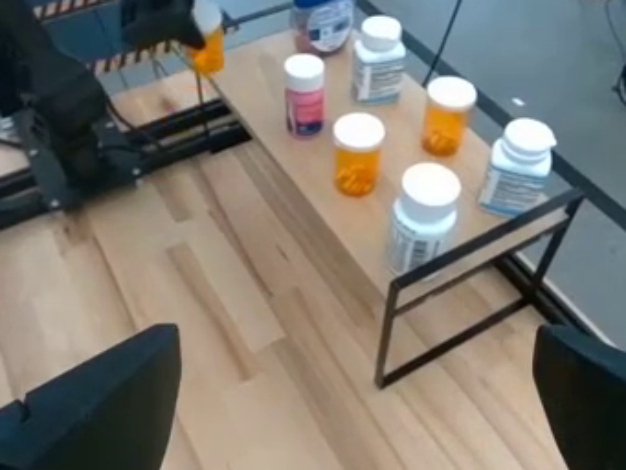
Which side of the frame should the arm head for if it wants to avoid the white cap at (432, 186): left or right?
left

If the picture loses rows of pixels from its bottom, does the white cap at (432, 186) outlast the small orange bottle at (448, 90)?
no

